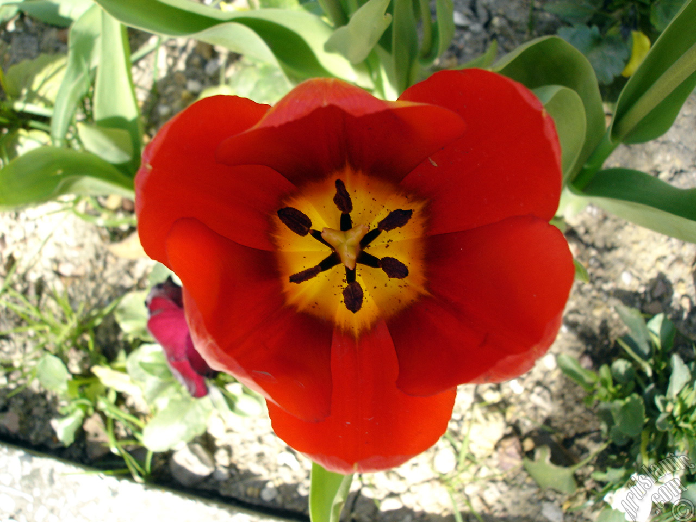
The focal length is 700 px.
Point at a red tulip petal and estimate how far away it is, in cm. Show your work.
Position in the image: (341, 133)
Edge pixels: (222, 143), (462, 126)
Span in the image = √((462 − 222)² + (143 − 126)²) = 241 px
Physical span ≈ 5.5 cm
Distance = focal length × physical span / span in the image = 700 × 5.5 / 241 = 16.0 cm
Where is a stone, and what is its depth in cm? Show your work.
Position in the image: (191, 464)
Edge pixels: (172, 474), (210, 454)
Span in the image = √((210 − 172)² + (474 − 454)²) = 43 px
Physical span ≈ 1.7 cm
Distance = focal length × physical span / span in the image = 700 × 1.7 / 43 = 27.7 cm
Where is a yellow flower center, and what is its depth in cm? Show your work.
Position in the image: (350, 249)
Edge pixels: (298, 191), (402, 308)
Span in the image = √((402 − 298)² + (308 − 191)²) = 157 px
Physical span ≈ 4.2 cm
Distance = focal length × physical span / span in the image = 700 × 4.2 / 157 = 18.7 cm
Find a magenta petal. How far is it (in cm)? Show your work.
Position in the image: (176, 337)
Edge pixels: (156, 286), (200, 396)
Span in the image = √((200 − 156)² + (396 − 286)²) = 118 px
Physical span ≈ 3.8 cm
Distance = focal length × physical span / span in the image = 700 × 3.8 / 118 = 22.5 cm
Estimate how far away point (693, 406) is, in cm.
24.0
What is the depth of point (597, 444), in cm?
26.5
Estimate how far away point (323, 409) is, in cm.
16.4
